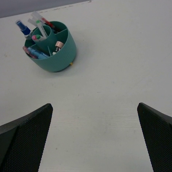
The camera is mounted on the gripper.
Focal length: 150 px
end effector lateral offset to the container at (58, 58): 108 millimetres to the left
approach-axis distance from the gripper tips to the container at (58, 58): 248 millimetres
